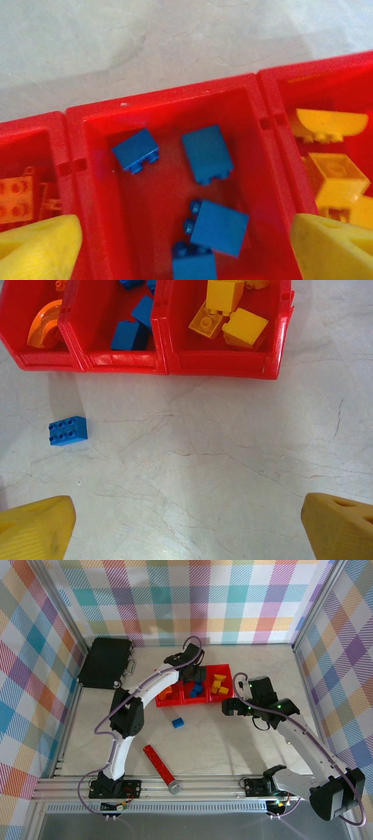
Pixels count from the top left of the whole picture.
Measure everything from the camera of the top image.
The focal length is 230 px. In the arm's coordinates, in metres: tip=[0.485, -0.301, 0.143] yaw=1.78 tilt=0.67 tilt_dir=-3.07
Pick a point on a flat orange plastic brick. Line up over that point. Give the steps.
Flat orange plastic brick: pixel (14, 198)
Where the gripper would land: (170, 206)
Offset right in the image ≈ -0.113 m
Offset up in the image ≈ 0.009 m
Image right, in the arm's axes = (cos(yaw), sin(yaw)) = (cos(1.78), sin(1.78)) = (-0.208, 0.978)
Image up, in the arm's axes = (-sin(yaw), cos(yaw)) = (-0.978, -0.208)
Move = offset right · image right + offset up · image up = -0.113 · (-0.208, 0.978) + 0.009 · (-0.978, -0.208) = (0.015, -0.112) m
New position = tip + move = (0.485, -0.301) + (0.015, -0.112) = (0.500, -0.413) m
Distance to move = √(0.015² + (-0.112)²) = 0.113 m
Lined up to begin with (within 0.02 m)? 0.113 ≥ 0.02, so no
